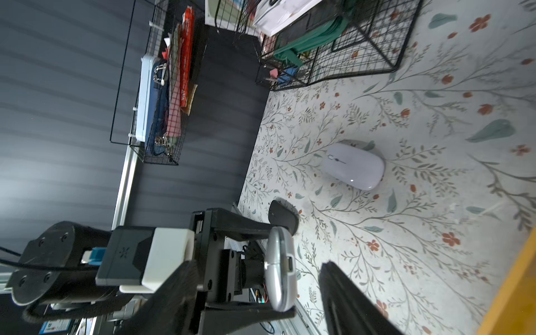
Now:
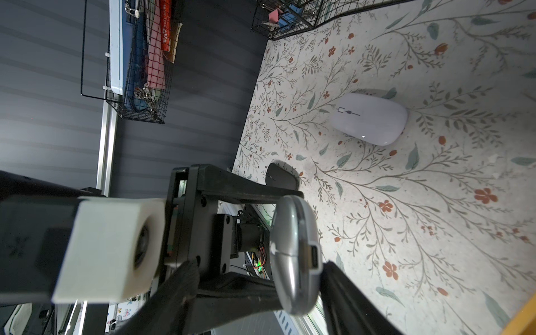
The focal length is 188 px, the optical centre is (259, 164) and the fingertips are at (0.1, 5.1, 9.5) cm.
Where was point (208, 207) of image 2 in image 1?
[218, 242]
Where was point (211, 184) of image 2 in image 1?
[221, 222]
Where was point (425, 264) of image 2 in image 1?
[410, 303]
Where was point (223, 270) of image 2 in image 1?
[228, 298]
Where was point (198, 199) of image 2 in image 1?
[211, 234]
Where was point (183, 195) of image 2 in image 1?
[200, 232]
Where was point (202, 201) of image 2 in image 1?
[214, 236]
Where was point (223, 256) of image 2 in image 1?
[228, 286]
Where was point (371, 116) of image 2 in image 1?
[355, 164]
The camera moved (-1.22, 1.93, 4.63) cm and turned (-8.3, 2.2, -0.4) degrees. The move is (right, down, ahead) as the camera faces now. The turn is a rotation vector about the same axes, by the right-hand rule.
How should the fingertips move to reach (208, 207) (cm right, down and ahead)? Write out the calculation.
Match in image 1: (218, 242)
Lens distortion: small, but non-square pixels can throw off triangulation
Depth: about 15.3 cm
Right of the camera: about -4.2 cm
Down from the camera: about 3.3 cm
Offset = (right, down, depth) - fingertips = (-4.2, 3.3, 15.3) - (0.1, 5.1, 9.5) = (-4.3, -1.8, 5.8) cm
Between the fingers? no
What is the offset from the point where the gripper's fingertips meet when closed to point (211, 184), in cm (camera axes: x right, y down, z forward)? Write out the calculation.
Match in image 1: (221, 222)
Lens distortion: small, but non-square pixels can throw off triangulation
Depth: about 13.6 cm
Right of the camera = (x - centre x) * depth / focal length = (211 - 259) * 13.6 / 188 = -3.5 cm
Down from the camera = (y - centre y) * depth / focal length = (184 - 164) * 13.6 / 188 = 1.4 cm
Offset = (right, down, depth) - fingertips = (-3.5, 1.4, 13.6) - (0.1, 5.1, 9.5) = (-3.6, -3.7, 4.1) cm
Between the fingers? no
